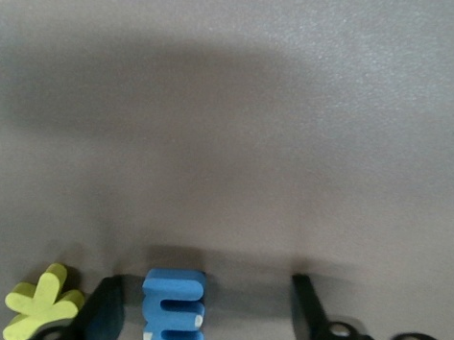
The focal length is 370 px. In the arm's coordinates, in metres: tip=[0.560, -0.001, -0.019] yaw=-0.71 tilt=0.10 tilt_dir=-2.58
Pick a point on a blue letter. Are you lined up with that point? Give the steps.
Blue letter: pixel (174, 311)
Where the gripper would land: (206, 290)
Error right in the image ~ -0.011 m
Error up in the image ~ 0.001 m
Image right, in the arm's axes = (cos(yaw), sin(yaw)) = (cos(-0.71), sin(-0.71)) = (0.758, -0.652)
Image up, in the arm's axes = (-sin(yaw), cos(yaw)) = (0.652, 0.758)
Move = error right * image right + error up * image up = -0.011 * (0.758, -0.652) + 0.001 * (0.652, 0.758) = (-0.008, 0.008) m
New position = tip + move = (0.560, -0.001) + (-0.008, 0.008) = (0.552, 0.007) m
Distance to move = sqrt((-0.008)**2 + 0.008**2) = 0.011 m
Lined up (within 0.02 m)? 0.011 < 0.02, so yes
